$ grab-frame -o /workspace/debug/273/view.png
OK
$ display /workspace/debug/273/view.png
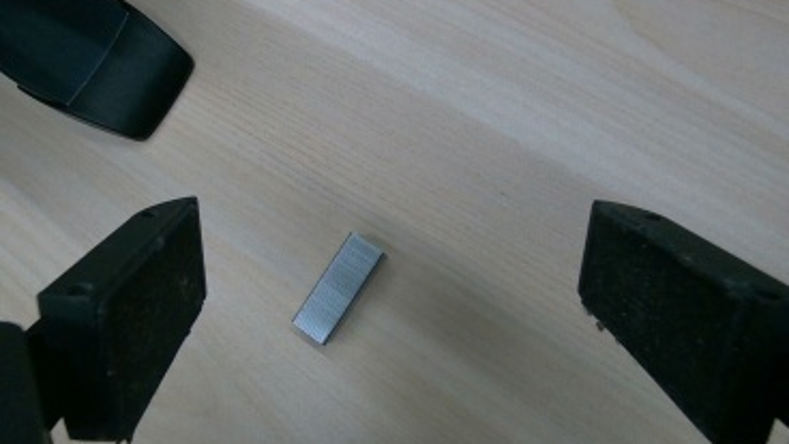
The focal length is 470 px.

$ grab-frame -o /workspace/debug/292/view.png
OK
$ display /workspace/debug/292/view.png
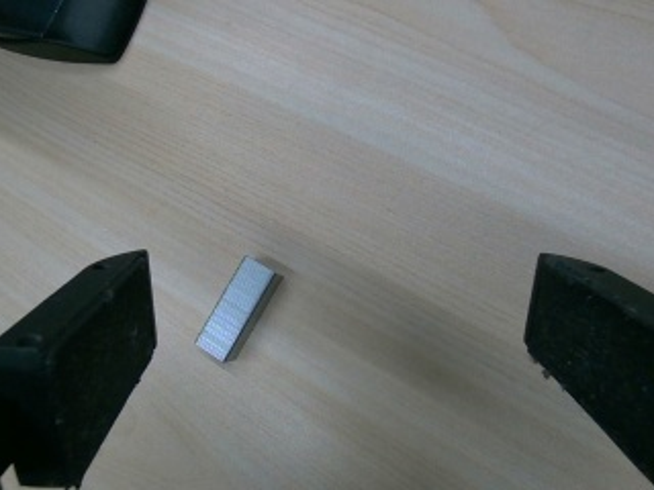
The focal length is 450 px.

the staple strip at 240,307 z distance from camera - 5.7 inches
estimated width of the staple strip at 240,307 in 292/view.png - 0.6 inches
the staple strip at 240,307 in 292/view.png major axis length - 1.3 inches
